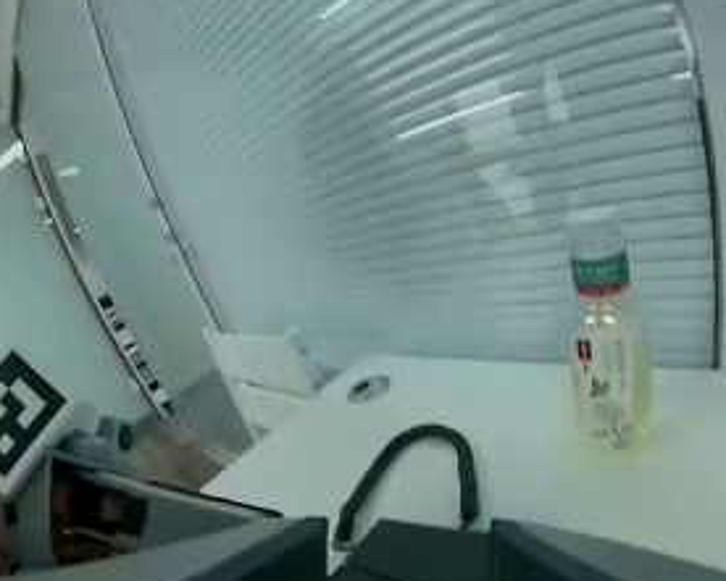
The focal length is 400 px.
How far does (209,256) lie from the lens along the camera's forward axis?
938 millimetres

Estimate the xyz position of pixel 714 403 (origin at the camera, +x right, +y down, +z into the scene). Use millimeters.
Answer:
(319, 97, 272)

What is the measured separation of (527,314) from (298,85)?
45.2cm

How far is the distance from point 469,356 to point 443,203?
222mm

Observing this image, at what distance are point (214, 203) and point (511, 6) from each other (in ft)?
2.206

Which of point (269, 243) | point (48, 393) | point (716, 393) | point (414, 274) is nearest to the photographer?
point (48, 393)

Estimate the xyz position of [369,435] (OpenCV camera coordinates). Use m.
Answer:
(0.006, 0.168, 0.443)

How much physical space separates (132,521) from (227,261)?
773 millimetres

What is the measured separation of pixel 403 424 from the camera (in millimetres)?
439

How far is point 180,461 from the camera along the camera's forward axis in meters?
2.189

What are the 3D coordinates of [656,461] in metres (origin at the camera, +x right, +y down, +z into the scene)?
(0.235, 0.135, 0.251)

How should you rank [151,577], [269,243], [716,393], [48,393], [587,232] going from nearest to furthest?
[151,577]
[48,393]
[587,232]
[716,393]
[269,243]

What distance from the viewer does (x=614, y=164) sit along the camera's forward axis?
1.121 ft

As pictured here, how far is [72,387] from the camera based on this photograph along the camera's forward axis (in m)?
2.188

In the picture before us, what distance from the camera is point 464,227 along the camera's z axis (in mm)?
484

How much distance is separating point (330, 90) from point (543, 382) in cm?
46.7

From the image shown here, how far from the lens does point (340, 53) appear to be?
49.0 centimetres

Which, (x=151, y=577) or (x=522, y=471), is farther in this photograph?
(x=522, y=471)

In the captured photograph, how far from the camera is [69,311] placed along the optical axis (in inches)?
89.03

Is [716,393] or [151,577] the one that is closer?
[151,577]

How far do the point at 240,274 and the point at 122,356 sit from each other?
2.160m

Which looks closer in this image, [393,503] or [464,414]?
[393,503]

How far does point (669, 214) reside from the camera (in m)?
0.322
